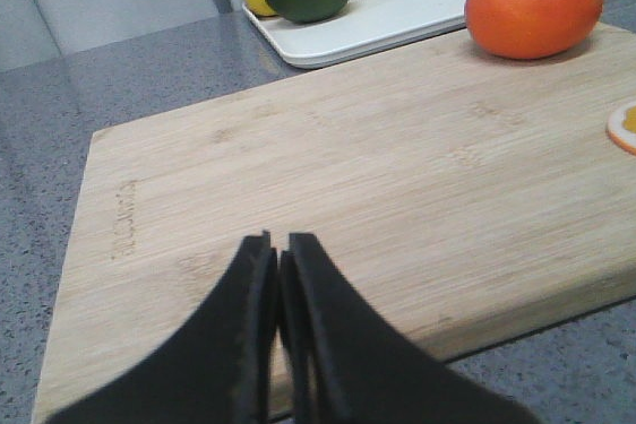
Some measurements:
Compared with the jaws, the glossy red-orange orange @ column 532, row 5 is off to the right.
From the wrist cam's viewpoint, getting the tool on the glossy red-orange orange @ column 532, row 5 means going up.
